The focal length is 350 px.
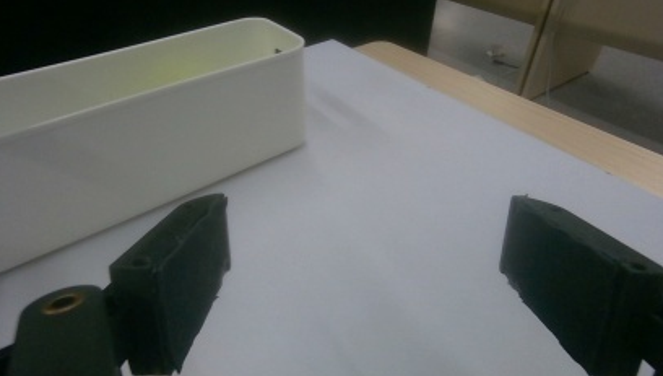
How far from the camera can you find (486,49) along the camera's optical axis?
7.065 ft

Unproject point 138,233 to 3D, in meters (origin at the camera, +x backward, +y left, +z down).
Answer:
(-0.267, 0.146, 0.035)

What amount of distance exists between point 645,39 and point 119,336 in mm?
1773

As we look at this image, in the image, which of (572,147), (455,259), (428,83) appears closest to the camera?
(455,259)

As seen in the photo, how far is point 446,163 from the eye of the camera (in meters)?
0.317

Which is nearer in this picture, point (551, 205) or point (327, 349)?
point (551, 205)

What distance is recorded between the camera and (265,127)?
297mm

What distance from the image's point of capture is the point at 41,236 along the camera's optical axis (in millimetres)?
241

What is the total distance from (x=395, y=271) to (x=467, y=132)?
18.5 cm

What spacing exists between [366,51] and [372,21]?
0.926 m

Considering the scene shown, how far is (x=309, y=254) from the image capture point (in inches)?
9.74

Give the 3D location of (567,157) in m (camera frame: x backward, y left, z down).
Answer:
(-0.317, -0.214, -0.028)

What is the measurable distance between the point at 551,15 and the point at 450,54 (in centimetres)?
75.3

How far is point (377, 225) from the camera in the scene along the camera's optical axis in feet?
0.871

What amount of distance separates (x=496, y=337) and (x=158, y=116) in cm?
25.4

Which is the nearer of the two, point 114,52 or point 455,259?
point 455,259

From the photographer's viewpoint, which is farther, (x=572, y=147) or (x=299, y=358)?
(x=572, y=147)

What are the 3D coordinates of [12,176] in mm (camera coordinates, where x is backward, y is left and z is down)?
(-210, 191, -7)

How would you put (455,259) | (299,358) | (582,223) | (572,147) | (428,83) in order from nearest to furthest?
(582,223) → (299,358) → (455,259) → (572,147) → (428,83)

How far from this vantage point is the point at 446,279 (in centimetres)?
22.9

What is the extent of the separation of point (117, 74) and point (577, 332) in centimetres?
33.8

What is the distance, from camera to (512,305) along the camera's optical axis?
214 mm

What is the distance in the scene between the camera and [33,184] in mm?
219
